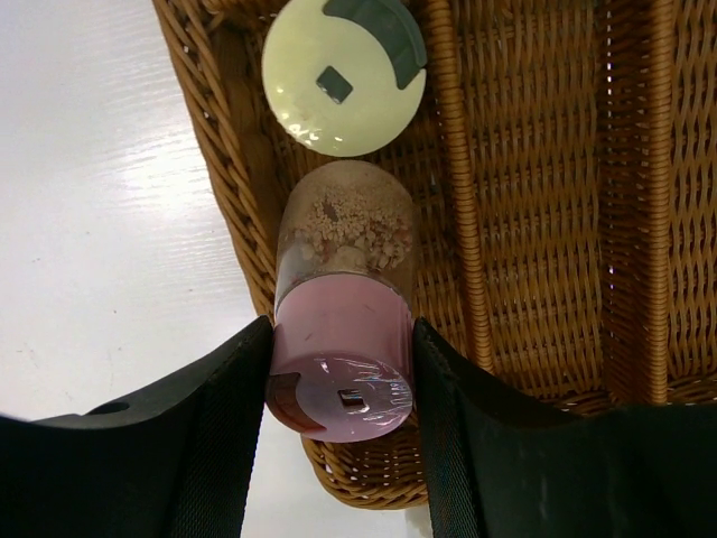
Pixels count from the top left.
the surface at (x=111, y=413) distance to camera - 71 mm
the yellow-capped jar located at (x=342, y=73) distance to camera - 124 mm
the surface at (x=331, y=447) distance to camera - 246 mm
the pink-capped jar located at (x=342, y=336) distance to camera - 119 mm
the surface at (x=93, y=361) distance to camera - 297 mm
